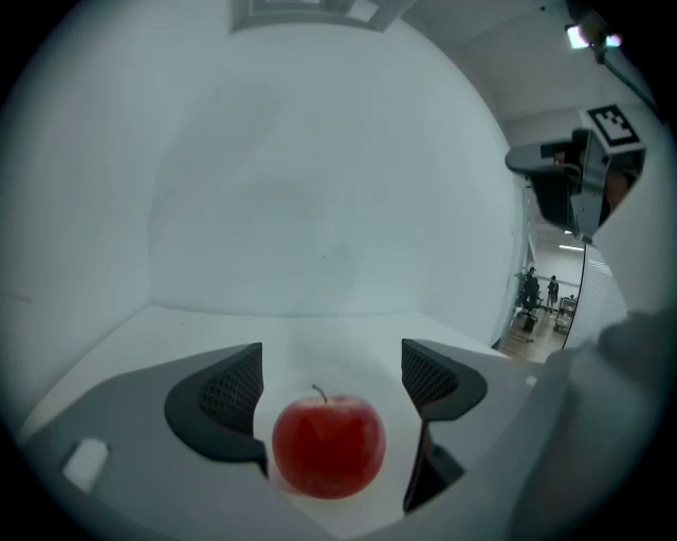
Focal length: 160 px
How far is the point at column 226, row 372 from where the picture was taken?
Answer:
4.4cm
